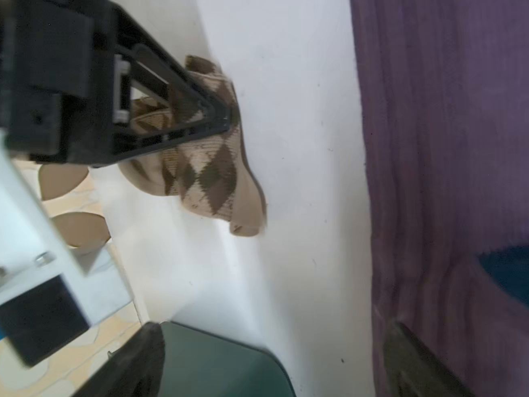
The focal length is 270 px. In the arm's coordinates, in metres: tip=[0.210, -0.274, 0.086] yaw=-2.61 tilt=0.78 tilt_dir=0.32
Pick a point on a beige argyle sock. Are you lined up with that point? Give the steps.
Beige argyle sock: pixel (201, 171)
Spot straight below the gripper: (367, 251)
Error right in the image: about -0.090 m
Error up in the image: about 0.033 m
Image right, in the arm's axes = (cos(yaw), sin(yaw)) = (cos(-2.61), sin(-2.61)) = (-0.862, -0.507)
Image up, in the arm's axes = (-sin(yaw), cos(yaw)) = (0.507, -0.862)
Move = error right * image right + error up * image up = -0.090 * (-0.862, -0.507) + 0.033 * (0.507, -0.862) = (0.094, 0.017) m
Target = tip + move = (0.210, -0.274) + (0.094, 0.017) = (0.304, -0.257) m
Distance to move = sqrt(0.094^2 + 0.017^2) = 0.096 m
Lined up (within 0.02 m)? 0.096 >= 0.02, so no
